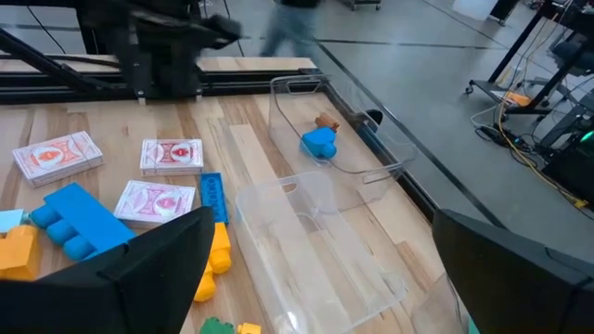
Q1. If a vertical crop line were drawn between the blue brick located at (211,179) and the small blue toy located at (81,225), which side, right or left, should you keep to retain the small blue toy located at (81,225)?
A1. left

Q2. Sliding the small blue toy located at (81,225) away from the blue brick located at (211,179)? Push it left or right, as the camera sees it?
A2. left

